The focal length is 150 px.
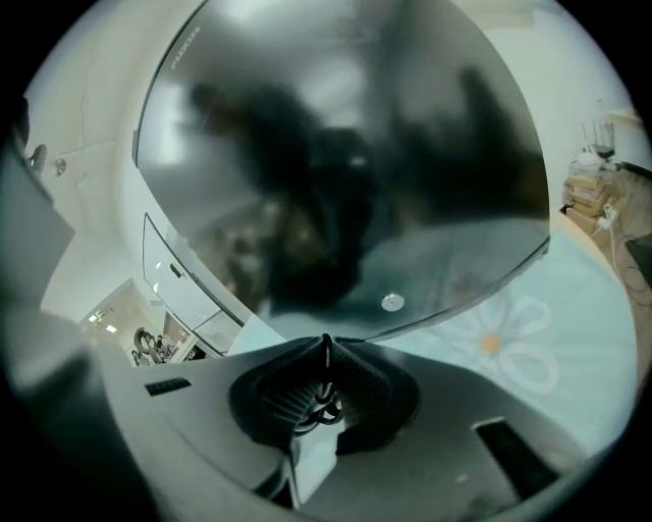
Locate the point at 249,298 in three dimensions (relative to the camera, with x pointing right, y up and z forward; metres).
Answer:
(-0.112, -0.057, 0.201)

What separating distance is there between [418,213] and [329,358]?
0.390ft

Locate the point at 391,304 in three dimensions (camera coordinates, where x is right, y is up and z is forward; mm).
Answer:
(62, -44, 138)

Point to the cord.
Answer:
[323, 402]

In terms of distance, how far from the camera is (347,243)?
0.386ft

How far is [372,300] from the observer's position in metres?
0.142

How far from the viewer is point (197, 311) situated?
1039 mm

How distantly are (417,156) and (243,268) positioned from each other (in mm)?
193

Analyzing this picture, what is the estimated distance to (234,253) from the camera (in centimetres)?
15.7

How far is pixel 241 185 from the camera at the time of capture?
0.111m

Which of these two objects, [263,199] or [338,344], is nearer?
[338,344]

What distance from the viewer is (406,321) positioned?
5.82 inches

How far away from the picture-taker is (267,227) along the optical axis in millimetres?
128

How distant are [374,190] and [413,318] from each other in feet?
0.437

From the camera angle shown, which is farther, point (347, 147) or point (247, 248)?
point (247, 248)

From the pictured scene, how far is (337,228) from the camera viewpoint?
113 millimetres

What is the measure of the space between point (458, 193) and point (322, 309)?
16.4cm

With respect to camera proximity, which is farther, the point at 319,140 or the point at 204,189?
the point at 204,189
